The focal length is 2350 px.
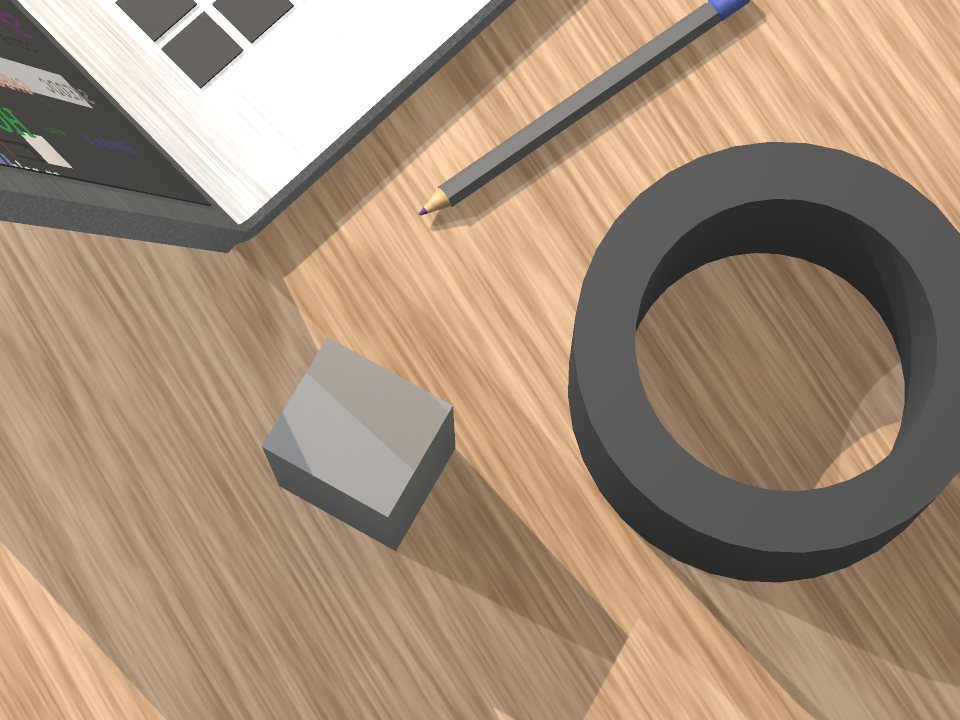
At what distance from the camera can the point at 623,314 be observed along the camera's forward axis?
594mm

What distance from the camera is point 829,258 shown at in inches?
25.12

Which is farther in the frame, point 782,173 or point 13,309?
point 13,309

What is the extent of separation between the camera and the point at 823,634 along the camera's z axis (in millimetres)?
622

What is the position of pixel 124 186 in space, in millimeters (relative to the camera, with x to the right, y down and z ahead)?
(-86, -42, 572)

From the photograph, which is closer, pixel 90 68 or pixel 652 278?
pixel 652 278

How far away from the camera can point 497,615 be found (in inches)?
24.56

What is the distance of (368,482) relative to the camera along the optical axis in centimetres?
58.1

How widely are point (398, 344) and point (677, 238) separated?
0.088 m

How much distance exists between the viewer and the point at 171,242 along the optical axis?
0.598 m

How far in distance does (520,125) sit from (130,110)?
0.108 metres

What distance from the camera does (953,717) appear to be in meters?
0.617

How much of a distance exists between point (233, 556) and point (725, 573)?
131 mm

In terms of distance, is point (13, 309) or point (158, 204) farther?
point (13, 309)

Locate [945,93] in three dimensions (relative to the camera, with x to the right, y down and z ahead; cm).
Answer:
(13.0, -7.5, 65.9)

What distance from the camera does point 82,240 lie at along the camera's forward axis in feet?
2.132

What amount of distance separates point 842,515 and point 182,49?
222 mm
